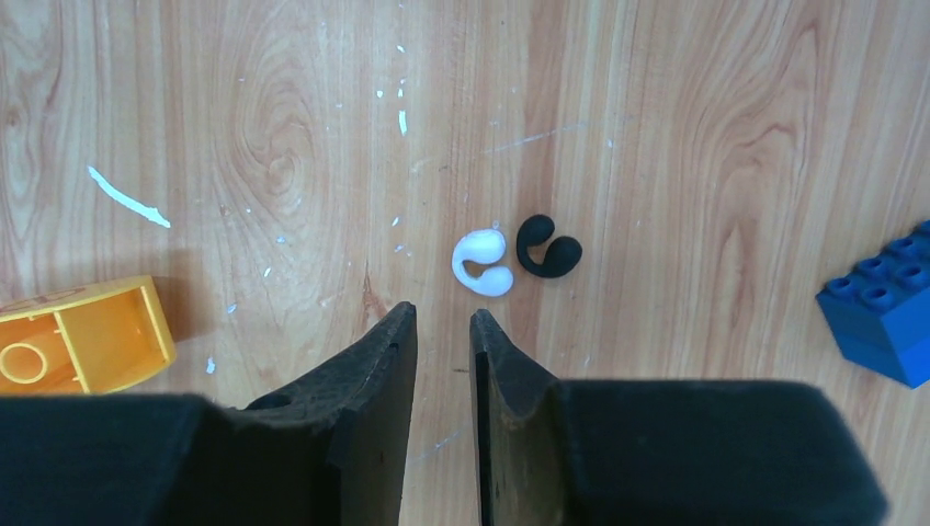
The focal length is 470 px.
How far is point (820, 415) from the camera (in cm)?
3.3
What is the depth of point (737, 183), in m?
0.199
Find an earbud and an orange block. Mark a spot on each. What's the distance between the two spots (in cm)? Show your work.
Earbud: at (483, 246), depth ≈ 18.1 cm
Orange block: at (86, 336), depth ≈ 14.5 cm
Gap in the image plane ≈ 12.9 cm
Depth gap = 18.1 - 14.5 = 3.6 cm
Distance = √(gap in the image plane² + depth gap²) = √(12.9² + 3.6²) = 13.4 cm
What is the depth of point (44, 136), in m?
0.167
